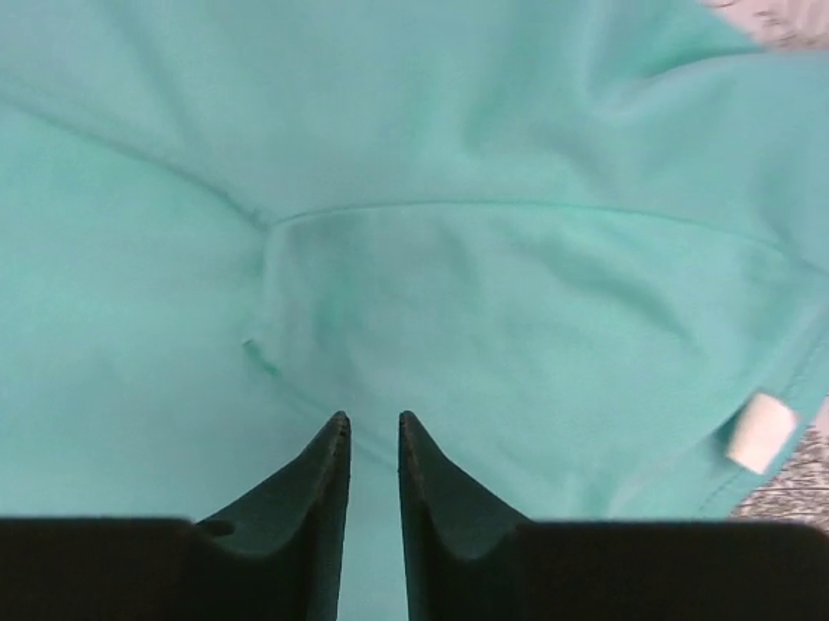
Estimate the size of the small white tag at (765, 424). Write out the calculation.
Physical span ≈ 2.7 cm
Opposite edges: (742, 464), (780, 400)
Span in the image = √((780 - 742)² + (464 - 400)²) = 74 px
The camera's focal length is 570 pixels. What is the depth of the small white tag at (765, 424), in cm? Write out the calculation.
Depth = focal length × physical span / span in the image = 570 × 2.7 / 74 = 20.8 cm
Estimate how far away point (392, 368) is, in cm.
20.5
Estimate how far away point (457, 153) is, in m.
0.183
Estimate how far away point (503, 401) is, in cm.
20.8
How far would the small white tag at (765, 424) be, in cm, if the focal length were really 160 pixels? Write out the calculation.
Depth = focal length × physical span / span in the image = 160 × 2.7 / 74 = 5.8 cm
